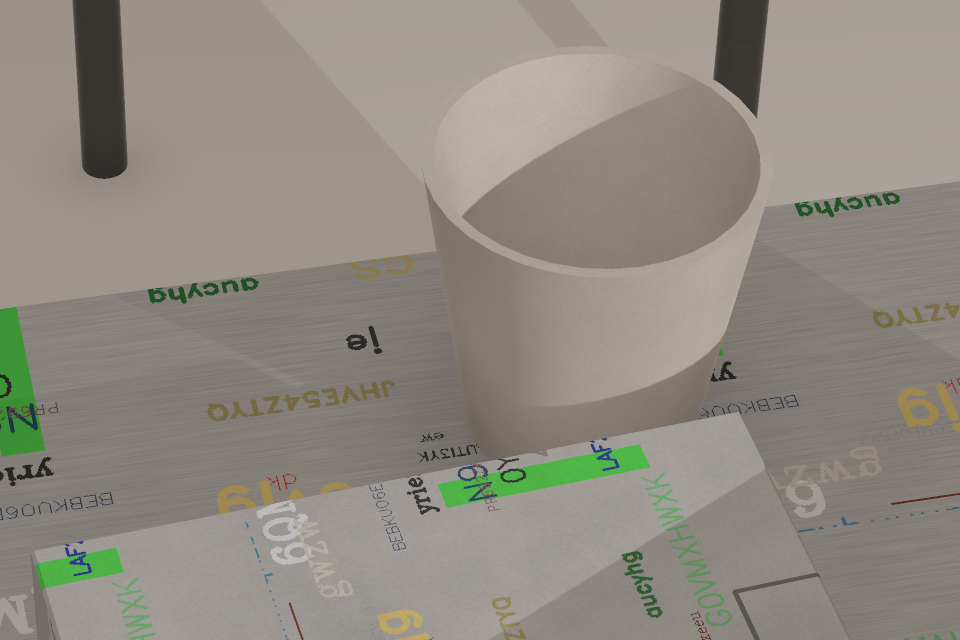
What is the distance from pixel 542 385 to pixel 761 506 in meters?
0.085

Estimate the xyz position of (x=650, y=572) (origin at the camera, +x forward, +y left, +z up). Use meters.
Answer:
(0.839, -0.038, -0.056)

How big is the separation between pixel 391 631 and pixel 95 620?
0.065m

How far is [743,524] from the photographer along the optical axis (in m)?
0.850

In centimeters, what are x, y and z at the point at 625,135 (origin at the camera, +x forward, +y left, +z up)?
(95.5, -3.7, 4.7)

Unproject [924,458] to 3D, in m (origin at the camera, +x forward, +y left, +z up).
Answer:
(0.964, -0.113, -0.035)

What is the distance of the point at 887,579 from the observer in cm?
93.3

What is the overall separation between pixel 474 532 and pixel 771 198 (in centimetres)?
148.1

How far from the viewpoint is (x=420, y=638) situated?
0.822 meters

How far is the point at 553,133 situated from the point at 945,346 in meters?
0.124

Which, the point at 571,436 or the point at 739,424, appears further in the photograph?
the point at 571,436

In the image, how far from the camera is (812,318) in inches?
39.40

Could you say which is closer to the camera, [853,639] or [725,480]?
[725,480]

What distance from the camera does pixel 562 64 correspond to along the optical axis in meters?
0.944

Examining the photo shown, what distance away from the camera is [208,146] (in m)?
2.331

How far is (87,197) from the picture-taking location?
2.294 m

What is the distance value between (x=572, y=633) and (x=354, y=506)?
0.200 ft

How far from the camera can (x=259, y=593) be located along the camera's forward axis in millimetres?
831

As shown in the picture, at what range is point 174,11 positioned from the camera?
2426 millimetres

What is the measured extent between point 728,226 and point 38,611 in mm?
206
